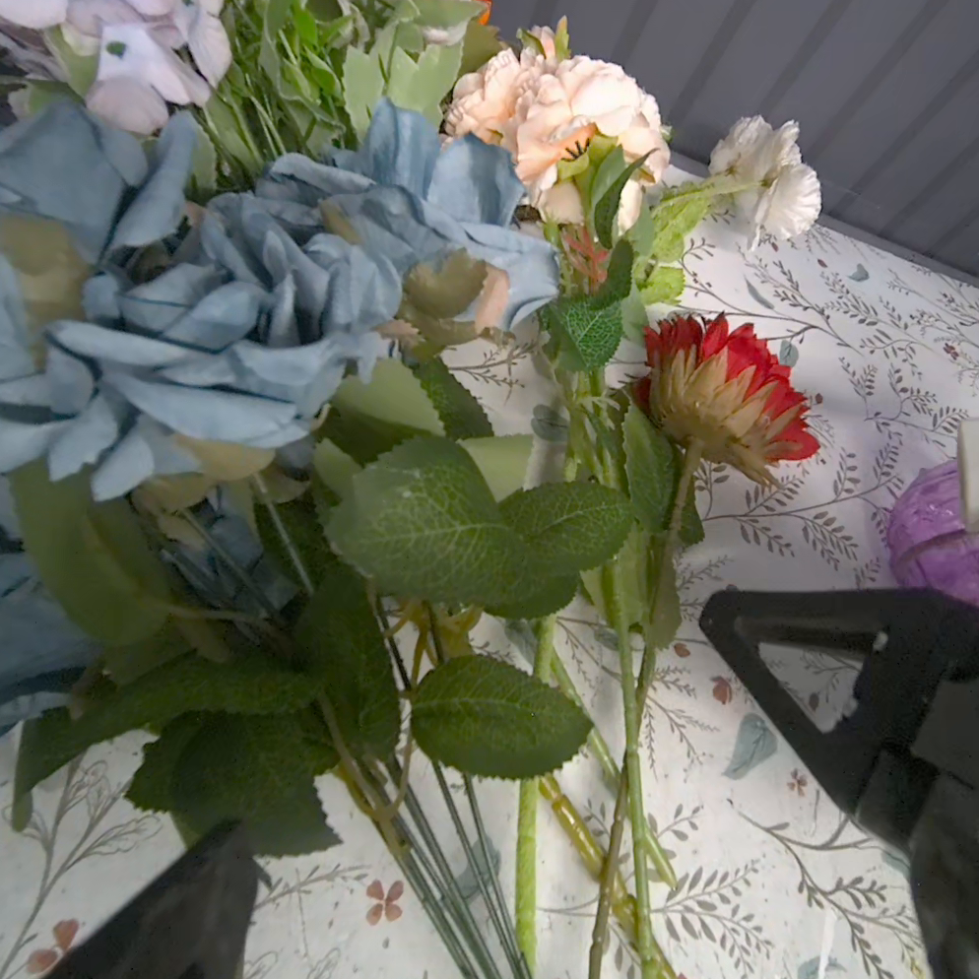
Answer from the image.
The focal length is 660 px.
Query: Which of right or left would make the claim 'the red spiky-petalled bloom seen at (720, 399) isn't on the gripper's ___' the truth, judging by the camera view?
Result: Left
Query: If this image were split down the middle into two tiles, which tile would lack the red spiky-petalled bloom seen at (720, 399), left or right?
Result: Left
